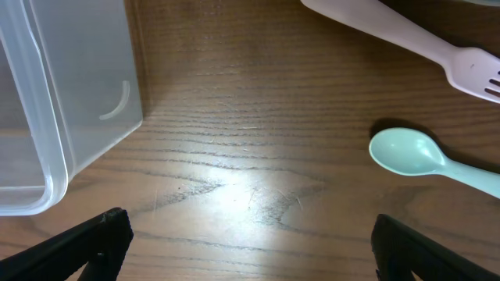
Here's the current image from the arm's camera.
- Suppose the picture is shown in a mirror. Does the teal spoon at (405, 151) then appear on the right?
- no
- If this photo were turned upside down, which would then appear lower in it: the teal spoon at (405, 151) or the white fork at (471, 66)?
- the white fork
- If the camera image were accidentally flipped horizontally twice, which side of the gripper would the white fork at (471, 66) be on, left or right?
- right
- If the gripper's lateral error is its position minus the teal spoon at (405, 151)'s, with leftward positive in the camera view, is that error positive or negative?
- positive
